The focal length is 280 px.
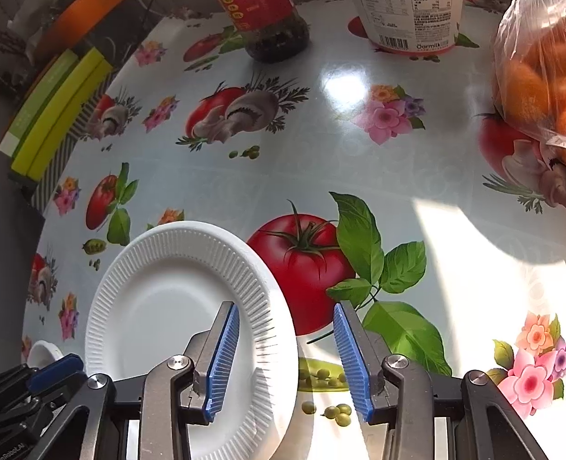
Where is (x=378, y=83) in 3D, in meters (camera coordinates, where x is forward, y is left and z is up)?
(0.177, -0.070, 0.109)

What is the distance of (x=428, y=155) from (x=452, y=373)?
0.388 feet

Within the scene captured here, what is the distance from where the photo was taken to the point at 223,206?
7.29 inches

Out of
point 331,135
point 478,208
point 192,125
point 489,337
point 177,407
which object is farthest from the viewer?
point 192,125

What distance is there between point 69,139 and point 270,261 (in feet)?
1.630

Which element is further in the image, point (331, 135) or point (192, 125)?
point (192, 125)

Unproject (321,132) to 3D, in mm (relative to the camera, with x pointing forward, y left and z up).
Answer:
(177, -26, 66)

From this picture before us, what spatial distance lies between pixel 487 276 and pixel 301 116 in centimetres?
15.8

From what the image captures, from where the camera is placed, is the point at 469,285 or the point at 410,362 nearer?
the point at 410,362

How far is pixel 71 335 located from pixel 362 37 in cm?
41.3

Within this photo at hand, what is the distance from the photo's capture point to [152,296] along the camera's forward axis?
0.581ft

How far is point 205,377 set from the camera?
0.070 meters

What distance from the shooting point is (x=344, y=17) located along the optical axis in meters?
0.232

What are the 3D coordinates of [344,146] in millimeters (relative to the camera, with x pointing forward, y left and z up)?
(166, -38, 52)

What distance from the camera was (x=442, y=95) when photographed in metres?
0.153

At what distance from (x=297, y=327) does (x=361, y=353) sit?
2.37 inches

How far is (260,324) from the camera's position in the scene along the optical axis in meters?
0.132

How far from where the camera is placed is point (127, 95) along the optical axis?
0.332 meters

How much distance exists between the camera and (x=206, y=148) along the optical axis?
217 mm

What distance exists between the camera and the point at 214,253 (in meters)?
0.158

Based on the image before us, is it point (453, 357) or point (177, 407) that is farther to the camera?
point (453, 357)

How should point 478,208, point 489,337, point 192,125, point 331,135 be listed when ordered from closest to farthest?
point 489,337
point 478,208
point 331,135
point 192,125

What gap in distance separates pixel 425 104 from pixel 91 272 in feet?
1.051
